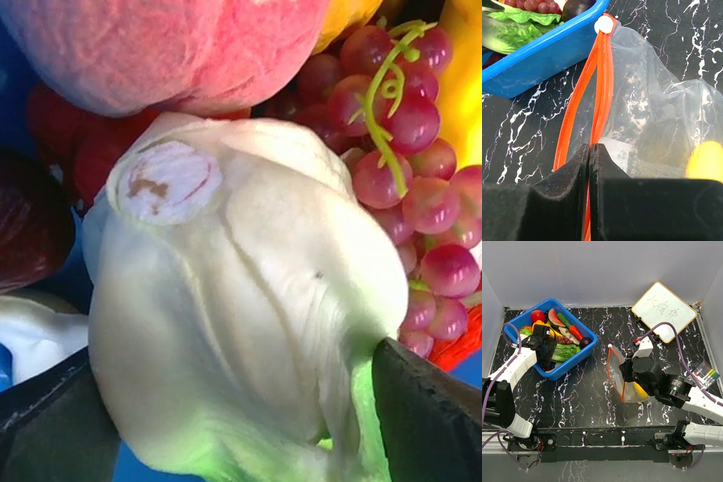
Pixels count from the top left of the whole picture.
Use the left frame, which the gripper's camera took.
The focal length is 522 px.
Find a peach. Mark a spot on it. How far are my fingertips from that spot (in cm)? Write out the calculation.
Where the fingertips would meet: at (249, 350), depth ≈ 14.9 cm
Peach: at (153, 40), depth ≈ 8.7 cm
Forward = object depth − fingertip depth = 8.7 − 14.9 = -6.2 cm
Right of the fingertips ≈ -1.5 cm
Down from the fingertips ≈ -6.0 cm
Straight-line distance = √(forward² + right² + down²) = √((-6.2)² + (-1.5)² + (-6.0)²) = 8.8 cm
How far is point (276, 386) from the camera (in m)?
0.11
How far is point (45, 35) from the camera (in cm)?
8.7
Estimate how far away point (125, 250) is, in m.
0.10
